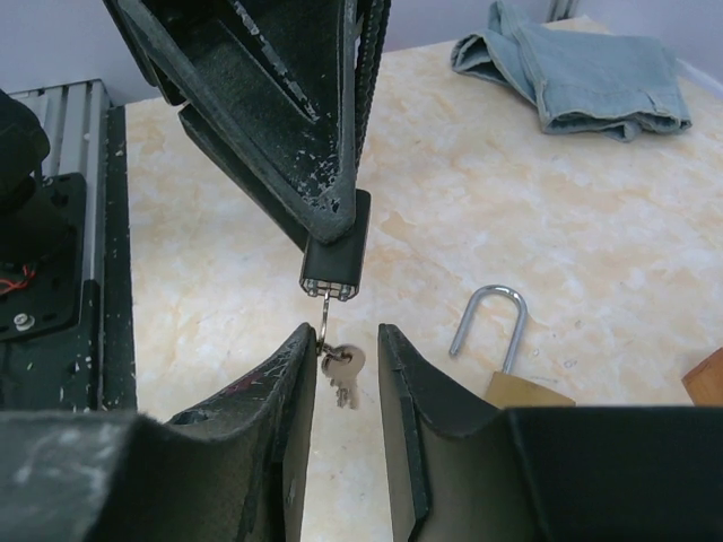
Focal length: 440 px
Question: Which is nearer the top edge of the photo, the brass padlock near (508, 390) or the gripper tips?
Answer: The gripper tips.

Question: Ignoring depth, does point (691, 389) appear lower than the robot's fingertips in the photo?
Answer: Yes.

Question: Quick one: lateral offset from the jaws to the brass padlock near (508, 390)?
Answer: 105 mm right.

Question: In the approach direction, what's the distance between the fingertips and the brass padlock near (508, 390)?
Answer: 52 mm.

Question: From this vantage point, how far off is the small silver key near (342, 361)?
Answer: 154 mm.

